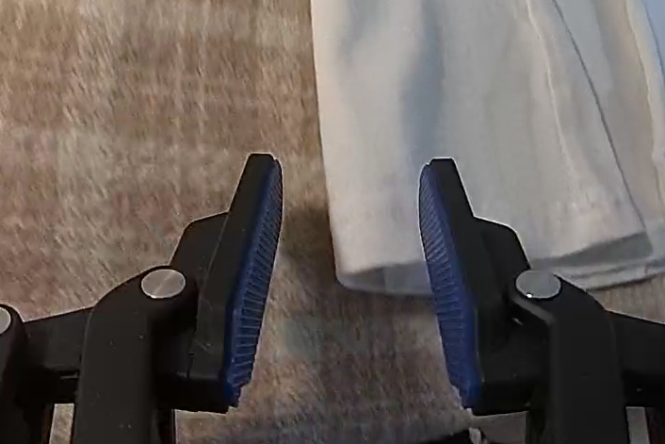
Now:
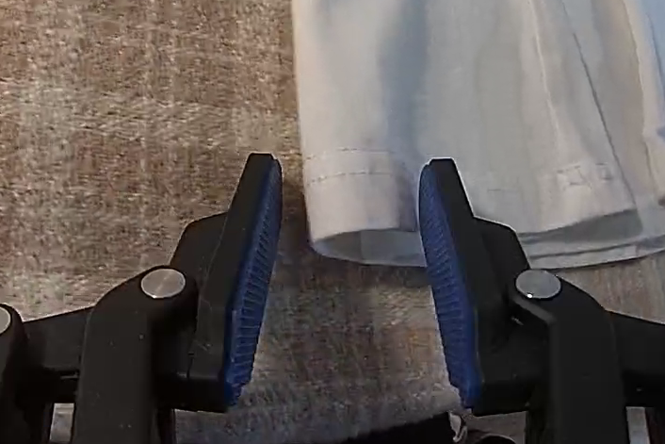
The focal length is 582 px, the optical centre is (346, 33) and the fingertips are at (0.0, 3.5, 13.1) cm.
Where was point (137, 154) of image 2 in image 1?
[172, 198]
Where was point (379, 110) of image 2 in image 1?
[400, 147]
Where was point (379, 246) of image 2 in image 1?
[401, 278]
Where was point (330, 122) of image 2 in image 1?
[353, 161]
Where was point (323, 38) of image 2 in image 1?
[344, 79]
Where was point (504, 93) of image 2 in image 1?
[516, 126]
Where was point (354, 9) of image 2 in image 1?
[373, 50]
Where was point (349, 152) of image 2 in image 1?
[372, 190]
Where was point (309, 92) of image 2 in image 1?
[332, 133]
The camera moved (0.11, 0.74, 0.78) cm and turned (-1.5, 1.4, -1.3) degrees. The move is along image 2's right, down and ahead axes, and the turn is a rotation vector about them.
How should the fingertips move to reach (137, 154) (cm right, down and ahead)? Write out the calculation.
Same point in image 1: (172, 198)
Lens distortion: too large to triangulate
Depth by eye ≈ 12.0 cm
Right of the camera ≈ -4.6 cm
Down from the camera ≈ 2.6 cm
Offset = (right, down, depth) - fingertips = (-4.6, 2.6, 12.0) - (0.0, 3.5, 13.1) = (-4.6, -0.9, -1.1) cm
Would closing now pinch that exact spot? maybe
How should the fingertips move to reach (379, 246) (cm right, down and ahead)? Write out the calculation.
Same point in image 1: (401, 278)
Lens distortion: too large to triangulate
Depth by eye ≈ 12.8 cm
Right of the camera ≈ 0.8 cm
Down from the camera ≈ 4.9 cm
Offset = (right, down, depth) - fingertips = (0.8, 4.9, 12.8) - (0.0, 3.5, 13.1) = (0.8, 1.4, -0.3) cm
Would closing now pinch that exact spot? maybe
